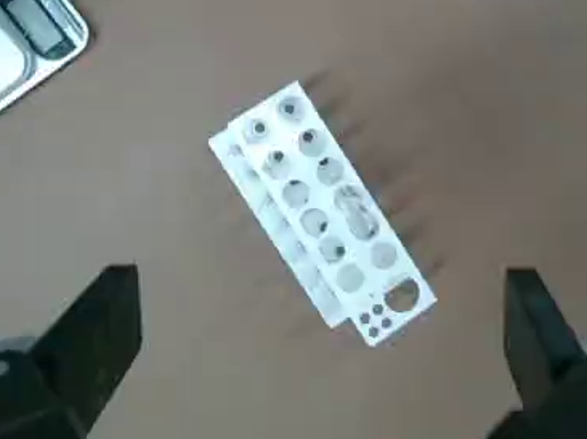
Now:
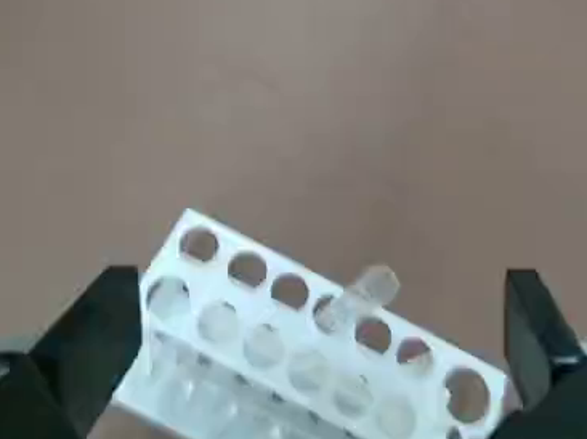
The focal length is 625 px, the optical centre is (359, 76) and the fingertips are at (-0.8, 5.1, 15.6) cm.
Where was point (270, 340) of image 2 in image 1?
[301, 191]
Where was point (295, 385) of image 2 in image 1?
[301, 225]
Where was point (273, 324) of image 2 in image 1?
[308, 184]
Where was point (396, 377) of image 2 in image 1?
[364, 257]
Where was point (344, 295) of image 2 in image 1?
[363, 194]
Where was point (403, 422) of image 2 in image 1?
[352, 282]
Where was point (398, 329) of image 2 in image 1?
[383, 234]
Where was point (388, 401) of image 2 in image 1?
[351, 266]
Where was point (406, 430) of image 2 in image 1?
[351, 288]
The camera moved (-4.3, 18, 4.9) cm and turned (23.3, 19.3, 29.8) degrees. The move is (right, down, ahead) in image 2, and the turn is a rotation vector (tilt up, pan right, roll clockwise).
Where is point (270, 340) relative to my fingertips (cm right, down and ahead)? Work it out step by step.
Match in image 1: (301, 191)
Lens distortion: small
Without the rotation = (301, 191) rotated by (-23.3, -19.3, -29.8) degrees = (212, 589)
Parallax in y = 589 − 340 = 249 px
Pixels from centre = 589 − 76 = 513 px
Depth = (focal length × move down − pixels from centre × move ahead) ÷ parallax = (625 × 18 − 513 × 4.9) ÷ 249 = (11250 − 2513.7) ÷ 249 = 8736.3 ÷ 249 = 35.1 cm
Right of the camera ≈ -5.0 cm
Down from the camera ≈ 15.0 cm
Offset = (right, down, depth) − fingertips = (-5.0, 15.0, 35.1) − (-0.8, 5.1, 15.6) = (-4.2, 9.9, 19.5) cm
Between the fingers? no
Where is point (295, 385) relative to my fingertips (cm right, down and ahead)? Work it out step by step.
Match in image 1: (301, 225)
Lens distortion: small
Without the rotation = (301, 225) rotated by (-23.3, -19.3, -29.8) degrees = (233, 635)
Parallax in y = 635 − 385 = 250 px
Pixels from centre = 635 − 76 = 559 px
Depth = (focal length × move down − pixels from centre × move ahead) ÷ parallax = (625 × 18 − 559 × 4.9) ÷ 250 = (11250 − 2739.1) ÷ 250 = 8510.9 ÷ 250 = 34.0 cm
Right of the camera ≈ -3.4 cm
Down from the camera ≈ 17.0 cm
Offset = (right, down, depth) − fingertips = (-3.4, 17.0, 34.0) − (-0.8, 5.1, 15.6) = (-2.6, 11.9, 18.4) cm
Between the fingers? no
